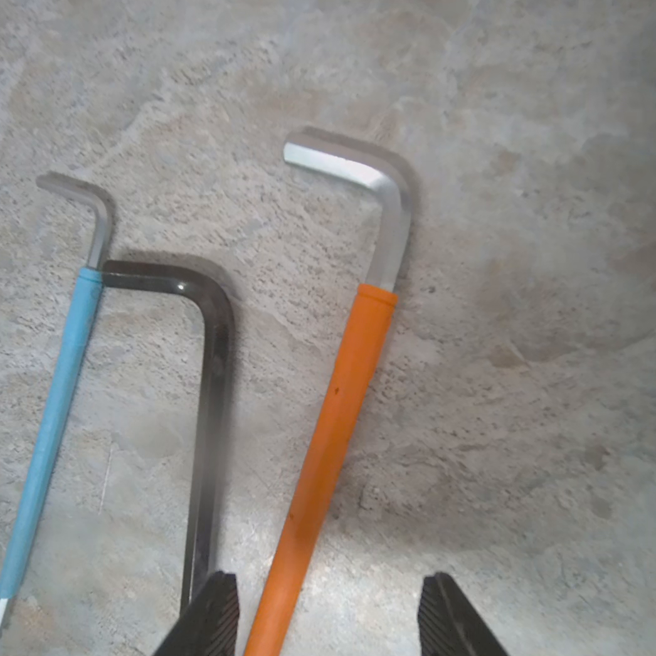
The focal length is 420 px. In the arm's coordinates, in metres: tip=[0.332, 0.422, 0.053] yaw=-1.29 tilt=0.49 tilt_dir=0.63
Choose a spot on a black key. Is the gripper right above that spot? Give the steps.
Black key: at (214, 407)
Going straight down, the gripper lands at: (353, 522)
Error right in the image ≈ -0.043 m
Error up in the image ≈ 0.032 m
Image right, in the arm's axes = (cos(yaw), sin(yaw)) = (cos(-1.29), sin(-1.29)) = (0.277, -0.961)
Image up, in the arm's axes = (-sin(yaw), cos(yaw)) = (0.961, 0.277)
Move = error right × image right + error up × image up = -0.043 × (0.277, -0.961) + 0.032 × (0.961, 0.277) = (0.019, 0.050) m
New position = tip + move = (0.332, 0.422) + (0.019, 0.050) = (0.351, 0.472) m
Length of the move = √(0.019² + 0.050²) = 0.053 m
Lined up (within 0.02 m)? 0.053 ≥ 0.02, so no
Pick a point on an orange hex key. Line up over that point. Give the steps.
Orange hex key: at (339, 407)
Going straight down, the gripper lands at: (353, 522)
Error right in the image ≈ -0.003 m
Error up in the image ≈ 0.034 m
Image right, in the arm's axes = (cos(yaw), sin(yaw)) = (cos(-1.29), sin(-1.29)) = (0.277, -0.961)
Image up, in the arm's axes = (-sin(yaw), cos(yaw)) = (0.961, 0.277)
Move = error right × image right + error up × image up = -0.003 × (0.277, -0.961) + 0.034 × (0.961, 0.277) = (0.032, 0.012) m
New position = tip + move = (0.332, 0.422) + (0.032, 0.012) = (0.364, 0.434) m
Length of the move = √(0.032² + 0.012²) = 0.034 m
Lined up before the move (within 0.02 m)? 0.034 ≥ 0.02, so no
